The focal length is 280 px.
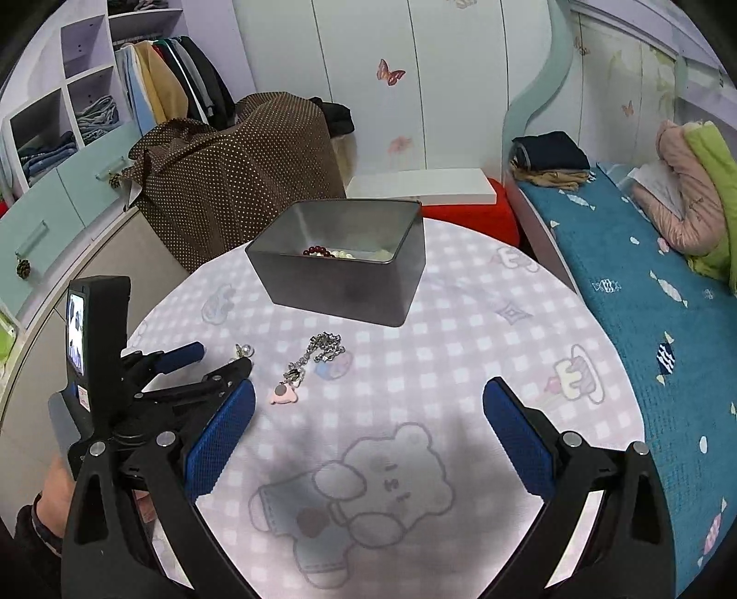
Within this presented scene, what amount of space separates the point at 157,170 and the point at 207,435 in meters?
0.878

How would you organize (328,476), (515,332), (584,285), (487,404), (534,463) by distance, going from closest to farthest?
(534,463) → (487,404) → (328,476) → (515,332) → (584,285)

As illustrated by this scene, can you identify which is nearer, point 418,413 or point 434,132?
point 418,413

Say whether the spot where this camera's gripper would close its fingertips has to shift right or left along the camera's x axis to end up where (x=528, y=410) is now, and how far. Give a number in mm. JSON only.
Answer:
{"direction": "right", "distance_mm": 52}

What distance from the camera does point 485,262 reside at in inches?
10.64

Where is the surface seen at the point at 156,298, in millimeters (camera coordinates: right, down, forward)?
(-697, -4, 750)

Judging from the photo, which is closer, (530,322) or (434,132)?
(530,322)

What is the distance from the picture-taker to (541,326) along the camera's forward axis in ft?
0.676

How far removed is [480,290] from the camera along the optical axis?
247 mm

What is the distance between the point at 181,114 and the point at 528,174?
4.487 ft

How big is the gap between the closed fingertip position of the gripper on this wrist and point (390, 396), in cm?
7.4

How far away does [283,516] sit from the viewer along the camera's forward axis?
140 mm

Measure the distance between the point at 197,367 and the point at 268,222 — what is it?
486mm

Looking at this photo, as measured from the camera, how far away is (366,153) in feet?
4.037

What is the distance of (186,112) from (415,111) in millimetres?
964

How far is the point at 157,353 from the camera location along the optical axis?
20.0 cm

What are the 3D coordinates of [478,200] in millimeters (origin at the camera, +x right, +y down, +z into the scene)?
(434, -390, 1010)

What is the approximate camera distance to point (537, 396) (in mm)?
167

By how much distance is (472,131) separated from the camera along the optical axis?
3.495ft

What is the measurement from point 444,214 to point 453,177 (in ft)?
0.815

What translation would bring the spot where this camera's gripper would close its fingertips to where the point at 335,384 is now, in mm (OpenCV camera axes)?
(-26, 27, 79)

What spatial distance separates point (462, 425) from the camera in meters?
0.168

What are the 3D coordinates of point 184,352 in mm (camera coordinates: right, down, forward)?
(-172, 49, 224)

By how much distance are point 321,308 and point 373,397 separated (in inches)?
3.90

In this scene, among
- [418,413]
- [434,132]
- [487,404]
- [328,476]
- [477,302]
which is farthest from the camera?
[434,132]

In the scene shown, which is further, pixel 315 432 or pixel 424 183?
pixel 424 183

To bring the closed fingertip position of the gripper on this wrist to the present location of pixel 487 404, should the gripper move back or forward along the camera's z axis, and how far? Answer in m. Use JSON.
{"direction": "back", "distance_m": 0.024}
